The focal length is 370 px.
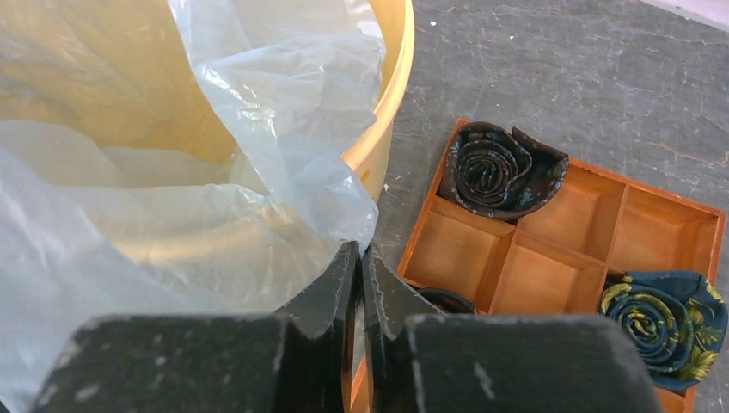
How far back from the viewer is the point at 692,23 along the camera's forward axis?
44.9 centimetres

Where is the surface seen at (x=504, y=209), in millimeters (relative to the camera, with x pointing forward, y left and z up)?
(344, -131, -2)

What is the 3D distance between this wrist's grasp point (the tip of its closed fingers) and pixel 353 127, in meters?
0.051

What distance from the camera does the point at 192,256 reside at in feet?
0.538

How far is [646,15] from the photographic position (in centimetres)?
45.4

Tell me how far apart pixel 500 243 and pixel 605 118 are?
0.202 m

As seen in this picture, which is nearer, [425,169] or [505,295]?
[505,295]

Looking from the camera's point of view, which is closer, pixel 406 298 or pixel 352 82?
pixel 406 298

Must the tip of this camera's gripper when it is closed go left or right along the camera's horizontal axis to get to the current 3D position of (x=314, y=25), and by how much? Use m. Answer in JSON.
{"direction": "left", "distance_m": 0.022}

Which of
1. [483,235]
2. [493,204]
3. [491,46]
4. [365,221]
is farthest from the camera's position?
[491,46]

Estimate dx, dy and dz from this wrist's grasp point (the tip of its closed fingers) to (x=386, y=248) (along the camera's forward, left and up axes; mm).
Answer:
(242, -27, -26)

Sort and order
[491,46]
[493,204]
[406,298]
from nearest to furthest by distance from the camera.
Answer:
[406,298], [493,204], [491,46]

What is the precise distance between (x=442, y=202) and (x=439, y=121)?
118 mm

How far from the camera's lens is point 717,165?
1.314ft

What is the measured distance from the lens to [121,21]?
22.7 cm

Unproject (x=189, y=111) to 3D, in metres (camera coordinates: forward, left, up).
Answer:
(0.273, 0.128, 0.071)

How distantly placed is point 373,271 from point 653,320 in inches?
13.25

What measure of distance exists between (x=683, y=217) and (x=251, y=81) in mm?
421

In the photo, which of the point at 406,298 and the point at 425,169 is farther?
the point at 425,169

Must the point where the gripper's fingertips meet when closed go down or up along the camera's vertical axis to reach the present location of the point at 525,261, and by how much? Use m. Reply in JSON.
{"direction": "down", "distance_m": 0.038}

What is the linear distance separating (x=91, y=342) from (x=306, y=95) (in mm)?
136

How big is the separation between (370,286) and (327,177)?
0.059 meters

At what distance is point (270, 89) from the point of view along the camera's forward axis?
0.154 metres

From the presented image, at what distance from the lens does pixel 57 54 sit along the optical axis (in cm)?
21.9

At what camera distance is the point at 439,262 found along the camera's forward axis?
38.3 centimetres

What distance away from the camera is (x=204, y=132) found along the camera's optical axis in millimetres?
286

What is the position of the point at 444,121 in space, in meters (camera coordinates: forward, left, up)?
(0.428, -0.095, 0.099)
